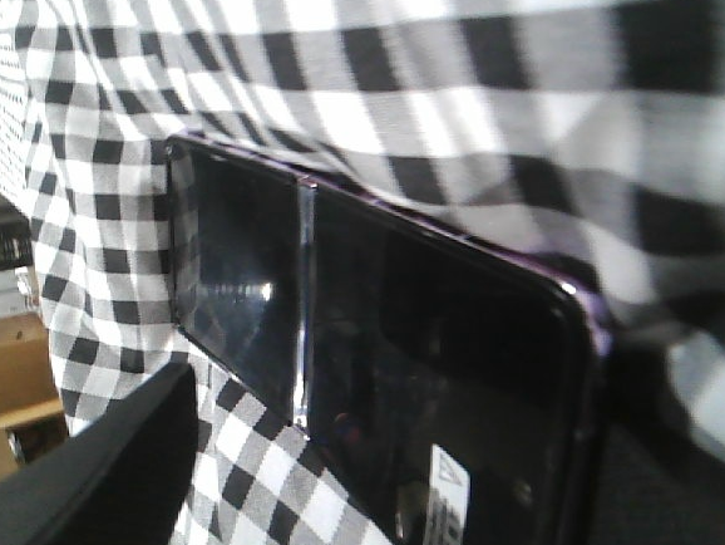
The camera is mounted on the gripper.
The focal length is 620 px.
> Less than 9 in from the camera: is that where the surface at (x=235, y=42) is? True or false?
true
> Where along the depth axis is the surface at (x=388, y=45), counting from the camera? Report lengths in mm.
Estimated at 85 mm.
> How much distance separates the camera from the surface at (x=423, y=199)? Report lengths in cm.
Maybe 9.9 cm.
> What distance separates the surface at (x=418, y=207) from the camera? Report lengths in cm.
That's 10.4 cm.
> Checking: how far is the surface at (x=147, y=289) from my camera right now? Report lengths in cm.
Roughly 21.8 cm.
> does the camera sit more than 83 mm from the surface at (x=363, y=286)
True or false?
true
